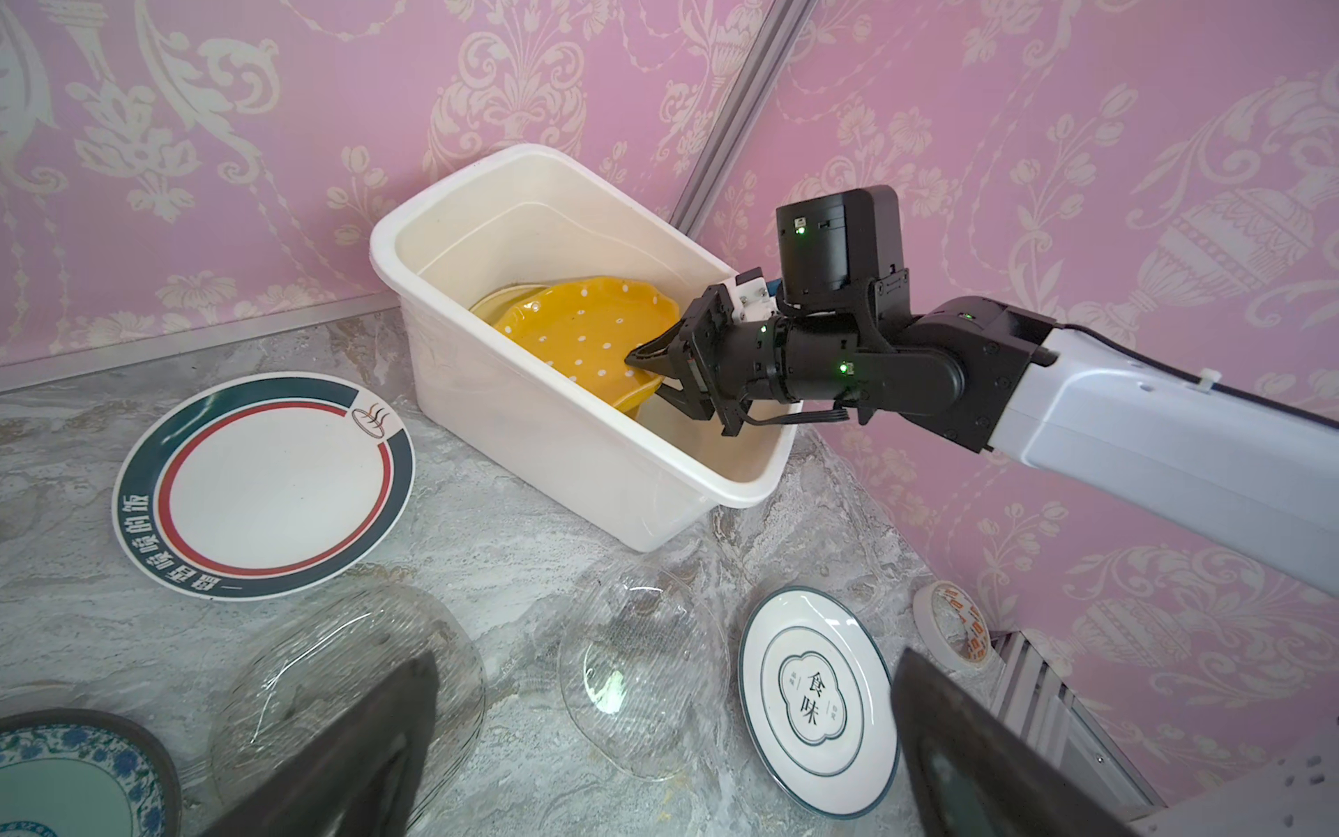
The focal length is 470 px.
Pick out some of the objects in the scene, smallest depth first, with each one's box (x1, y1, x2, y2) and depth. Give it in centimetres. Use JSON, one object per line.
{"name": "clear glass plate", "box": [208, 580, 486, 820], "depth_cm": 33.1}
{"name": "white oval plate", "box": [112, 372, 414, 599], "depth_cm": 37.1}
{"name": "clear glass plate", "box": [558, 564, 726, 780], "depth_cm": 41.3}
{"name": "white oval plate", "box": [739, 587, 900, 818], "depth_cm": 46.0}
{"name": "white plastic bin", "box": [371, 144, 795, 551], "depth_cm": 47.2}
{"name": "tape roll", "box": [912, 580, 990, 672], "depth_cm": 54.1}

